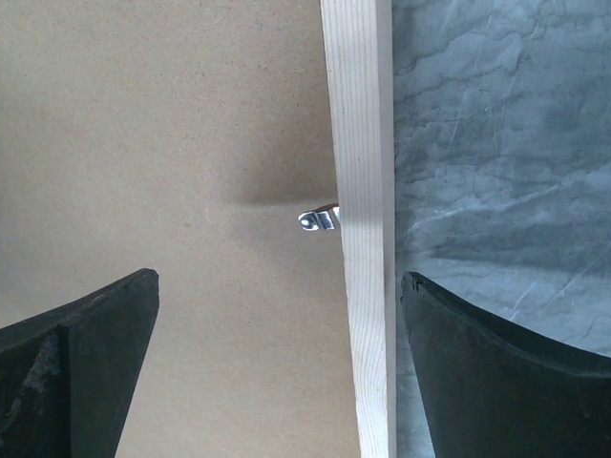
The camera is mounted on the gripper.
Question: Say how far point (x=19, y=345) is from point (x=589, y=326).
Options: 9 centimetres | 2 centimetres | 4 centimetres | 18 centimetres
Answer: 18 centimetres

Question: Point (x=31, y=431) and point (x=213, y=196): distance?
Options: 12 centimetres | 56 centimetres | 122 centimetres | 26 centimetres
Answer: 12 centimetres

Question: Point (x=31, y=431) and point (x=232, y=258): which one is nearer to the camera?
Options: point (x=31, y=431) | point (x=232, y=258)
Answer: point (x=31, y=431)

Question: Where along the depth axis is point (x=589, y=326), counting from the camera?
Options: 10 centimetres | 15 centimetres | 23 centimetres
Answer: 15 centimetres

